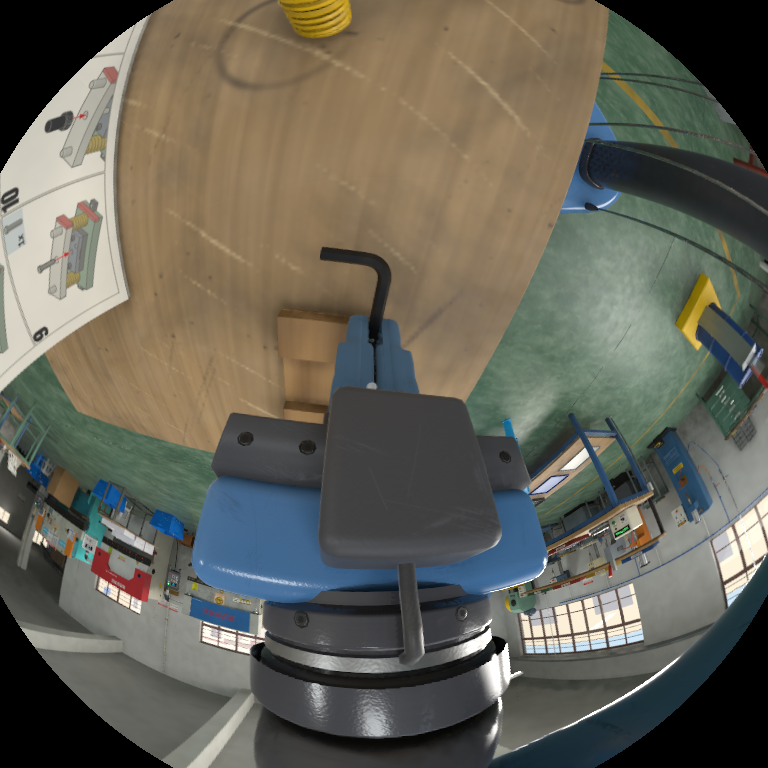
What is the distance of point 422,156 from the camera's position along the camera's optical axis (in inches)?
4.24

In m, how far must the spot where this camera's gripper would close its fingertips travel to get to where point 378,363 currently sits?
0.043

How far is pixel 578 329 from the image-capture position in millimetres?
1182

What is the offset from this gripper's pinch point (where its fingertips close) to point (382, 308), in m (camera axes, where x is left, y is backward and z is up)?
(-0.007, 0.024, 0.011)

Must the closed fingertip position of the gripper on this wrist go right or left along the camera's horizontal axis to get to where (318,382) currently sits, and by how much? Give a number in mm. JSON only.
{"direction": "left", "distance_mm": 46}

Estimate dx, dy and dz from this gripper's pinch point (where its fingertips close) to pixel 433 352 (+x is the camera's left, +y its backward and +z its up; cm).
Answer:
(-4.7, -4.7, -0.4)

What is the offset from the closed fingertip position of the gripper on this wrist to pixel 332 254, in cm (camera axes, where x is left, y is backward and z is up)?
(1.6, 4.5, 3.2)

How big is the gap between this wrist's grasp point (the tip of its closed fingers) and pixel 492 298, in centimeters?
9.3

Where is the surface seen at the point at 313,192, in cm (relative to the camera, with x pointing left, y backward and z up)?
(4.0, -12.0, 10.9)

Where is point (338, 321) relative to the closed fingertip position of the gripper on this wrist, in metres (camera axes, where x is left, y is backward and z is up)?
(0.022, -0.012, 0.013)

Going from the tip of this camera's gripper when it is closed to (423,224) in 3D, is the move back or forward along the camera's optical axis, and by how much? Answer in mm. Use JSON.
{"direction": "back", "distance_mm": 19}

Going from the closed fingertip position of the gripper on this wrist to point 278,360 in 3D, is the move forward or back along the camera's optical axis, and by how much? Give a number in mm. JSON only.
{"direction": "forward", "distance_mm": 44}

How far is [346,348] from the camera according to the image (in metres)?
0.118

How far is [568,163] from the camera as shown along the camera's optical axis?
0.098 metres

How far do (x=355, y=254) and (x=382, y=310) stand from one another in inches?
1.30

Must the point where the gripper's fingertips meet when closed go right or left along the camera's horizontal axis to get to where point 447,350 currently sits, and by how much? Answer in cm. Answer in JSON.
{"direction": "right", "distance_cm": 5.8}

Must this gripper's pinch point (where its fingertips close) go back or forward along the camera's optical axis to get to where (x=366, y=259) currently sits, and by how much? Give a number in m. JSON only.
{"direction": "back", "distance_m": 0.042}

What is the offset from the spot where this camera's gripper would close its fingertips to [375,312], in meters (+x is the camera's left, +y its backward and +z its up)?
(-0.004, 0.022, 0.009)
